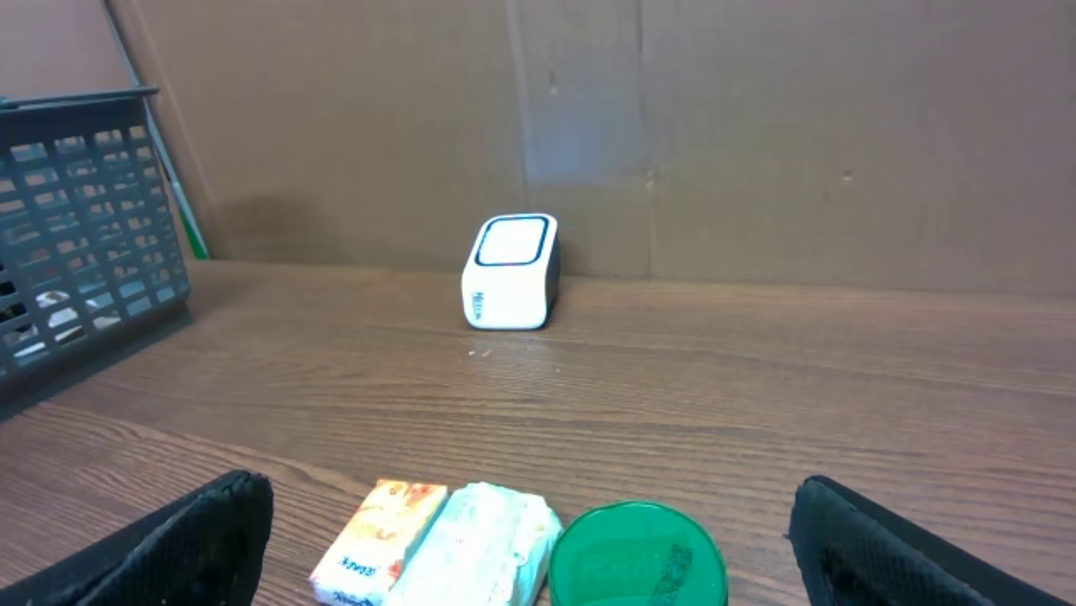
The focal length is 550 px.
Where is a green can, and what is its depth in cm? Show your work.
Position in the image: (636, 556)
Edges: (553, 553), (720, 553)
Size in pixels = 720 − 553 = 167 px
Real size ≈ 6.2 cm
Depth = focal length × real size ÷ size in pixels = 550 × 6.2 ÷ 167 = 20.4 cm
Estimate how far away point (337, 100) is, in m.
0.728
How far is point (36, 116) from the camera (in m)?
0.508
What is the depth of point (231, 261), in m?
0.928
